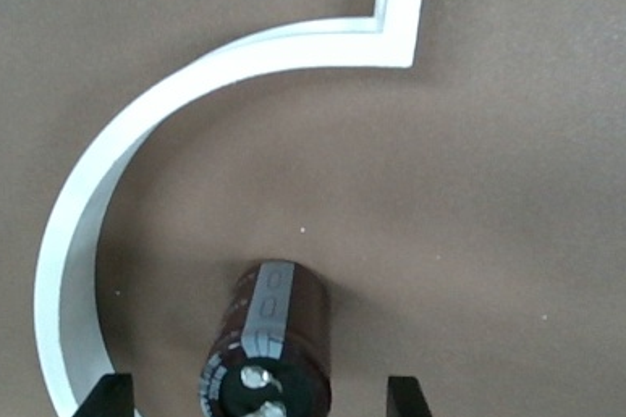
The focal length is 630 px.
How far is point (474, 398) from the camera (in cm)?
18.2
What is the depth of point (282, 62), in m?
0.133
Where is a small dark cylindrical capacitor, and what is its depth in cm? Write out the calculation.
Location: (266, 391)
Opposite edges: (209, 355), (329, 355)
Size in the image = 329 − 209 = 120 px
Physical size ≈ 2.7 cm
Depth = focal length × physical size / size in the image = 630 × 2.7 / 120 = 14.2 cm
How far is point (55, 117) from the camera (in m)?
0.165
